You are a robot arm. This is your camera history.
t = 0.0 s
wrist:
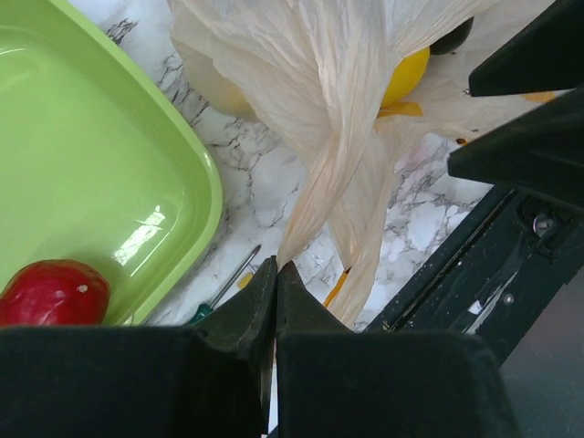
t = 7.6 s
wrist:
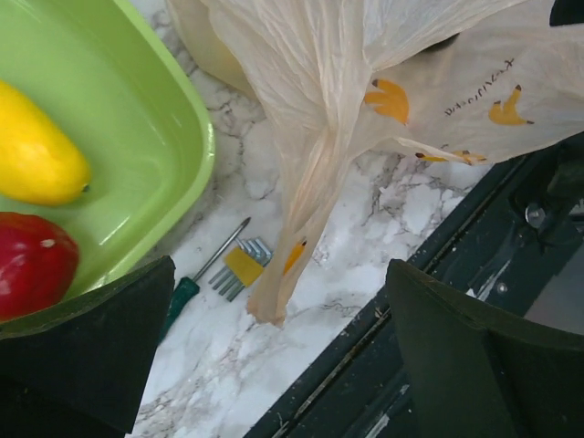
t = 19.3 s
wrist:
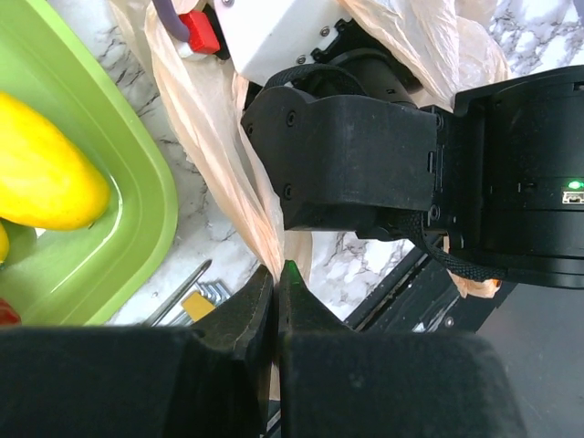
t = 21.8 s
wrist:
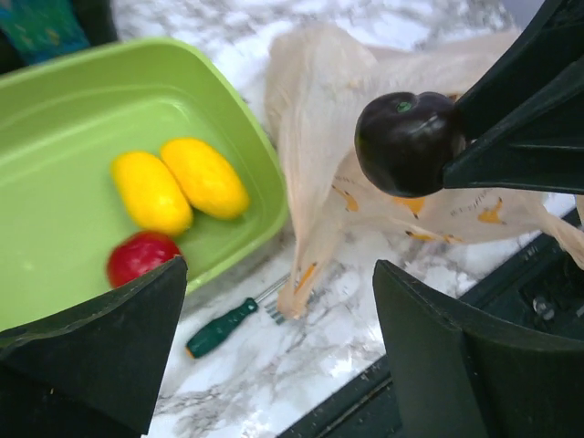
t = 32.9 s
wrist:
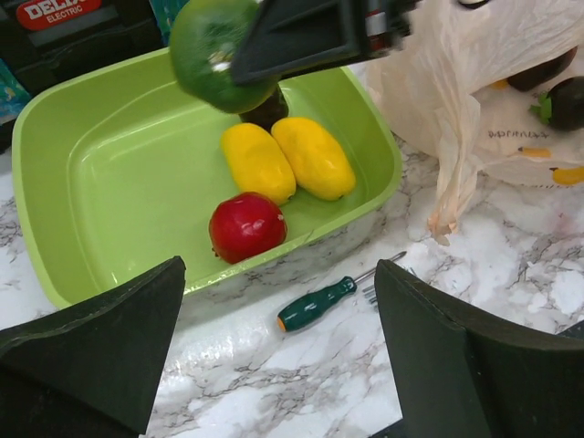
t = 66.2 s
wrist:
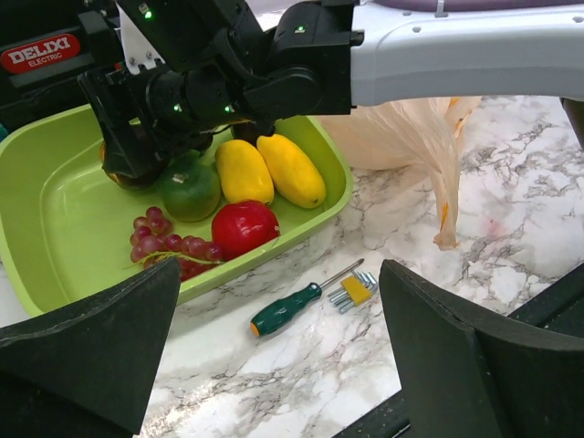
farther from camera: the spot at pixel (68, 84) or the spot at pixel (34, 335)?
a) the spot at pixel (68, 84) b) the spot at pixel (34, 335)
a) the spot at pixel (68, 84)
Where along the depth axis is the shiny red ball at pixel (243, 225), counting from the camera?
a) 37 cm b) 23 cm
a) 37 cm
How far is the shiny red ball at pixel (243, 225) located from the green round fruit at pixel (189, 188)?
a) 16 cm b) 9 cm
b) 9 cm
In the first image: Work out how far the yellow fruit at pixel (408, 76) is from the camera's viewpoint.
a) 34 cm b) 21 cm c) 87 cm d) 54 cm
a) 34 cm
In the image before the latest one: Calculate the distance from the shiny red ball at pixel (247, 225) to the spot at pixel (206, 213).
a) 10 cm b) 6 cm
a) 10 cm
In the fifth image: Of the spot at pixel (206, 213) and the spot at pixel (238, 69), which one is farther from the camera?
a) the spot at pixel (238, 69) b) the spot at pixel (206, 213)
b) the spot at pixel (206, 213)
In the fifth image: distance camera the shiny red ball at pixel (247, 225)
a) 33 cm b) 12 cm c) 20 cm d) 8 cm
a) 33 cm
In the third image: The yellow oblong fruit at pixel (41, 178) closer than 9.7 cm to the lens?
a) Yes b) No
b) No
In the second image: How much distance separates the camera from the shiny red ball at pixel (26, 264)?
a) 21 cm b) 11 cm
a) 21 cm
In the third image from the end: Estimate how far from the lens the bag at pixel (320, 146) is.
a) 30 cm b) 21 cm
a) 30 cm
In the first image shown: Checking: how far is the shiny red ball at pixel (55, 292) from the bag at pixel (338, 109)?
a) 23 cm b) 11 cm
a) 23 cm
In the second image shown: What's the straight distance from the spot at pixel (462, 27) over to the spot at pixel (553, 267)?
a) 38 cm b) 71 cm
a) 38 cm
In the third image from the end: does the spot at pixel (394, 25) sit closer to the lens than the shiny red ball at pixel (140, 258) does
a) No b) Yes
a) No
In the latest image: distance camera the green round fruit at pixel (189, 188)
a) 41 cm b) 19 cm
a) 41 cm
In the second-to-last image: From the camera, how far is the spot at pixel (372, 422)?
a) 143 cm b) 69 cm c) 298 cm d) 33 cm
d) 33 cm
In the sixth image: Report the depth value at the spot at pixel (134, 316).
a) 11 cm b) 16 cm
a) 11 cm
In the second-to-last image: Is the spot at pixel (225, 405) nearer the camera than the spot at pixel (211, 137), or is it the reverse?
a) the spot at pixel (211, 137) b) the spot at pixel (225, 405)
b) the spot at pixel (225, 405)
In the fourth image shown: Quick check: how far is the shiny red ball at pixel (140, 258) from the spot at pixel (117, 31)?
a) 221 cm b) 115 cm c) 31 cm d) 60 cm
c) 31 cm
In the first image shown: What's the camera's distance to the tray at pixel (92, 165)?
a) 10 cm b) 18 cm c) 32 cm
c) 32 cm
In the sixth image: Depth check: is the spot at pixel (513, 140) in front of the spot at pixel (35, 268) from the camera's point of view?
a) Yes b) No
b) No
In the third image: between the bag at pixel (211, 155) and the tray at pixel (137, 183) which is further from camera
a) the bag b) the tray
b) the tray
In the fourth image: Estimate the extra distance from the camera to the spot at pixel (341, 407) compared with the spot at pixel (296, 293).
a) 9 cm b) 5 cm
a) 9 cm
